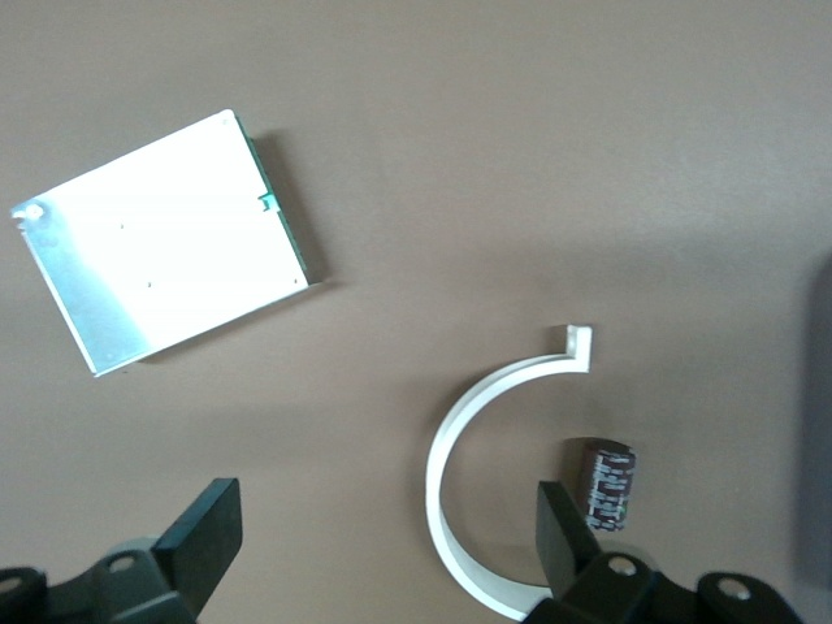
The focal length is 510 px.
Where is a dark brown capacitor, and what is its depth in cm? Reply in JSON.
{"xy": [607, 468], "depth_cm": 28.4}
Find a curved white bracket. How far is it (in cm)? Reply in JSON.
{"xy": [512, 598], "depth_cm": 30.7}
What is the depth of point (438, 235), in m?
0.298
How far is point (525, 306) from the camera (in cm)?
30.2
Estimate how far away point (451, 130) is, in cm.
29.1
